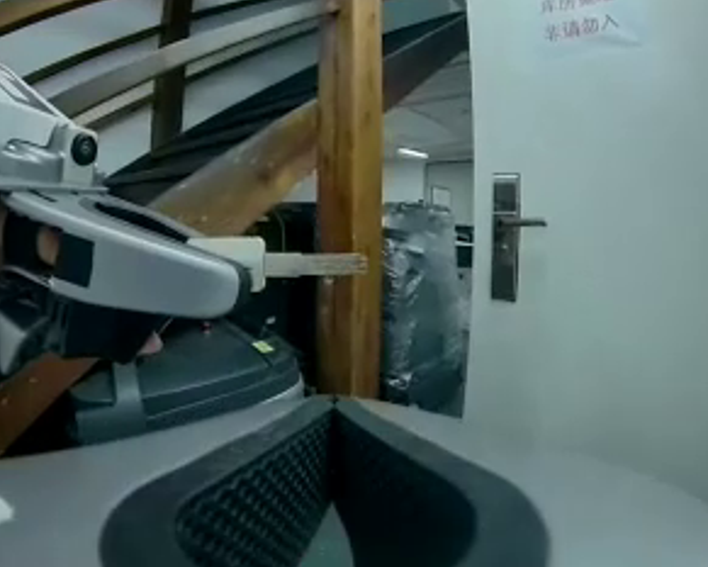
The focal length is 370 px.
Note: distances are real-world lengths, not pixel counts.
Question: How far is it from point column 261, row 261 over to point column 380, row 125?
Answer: 1.137 metres

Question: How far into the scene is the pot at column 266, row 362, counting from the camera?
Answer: No pot in this image

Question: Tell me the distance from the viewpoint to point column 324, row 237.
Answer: 1.207 metres

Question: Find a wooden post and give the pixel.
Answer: column 351, row 142

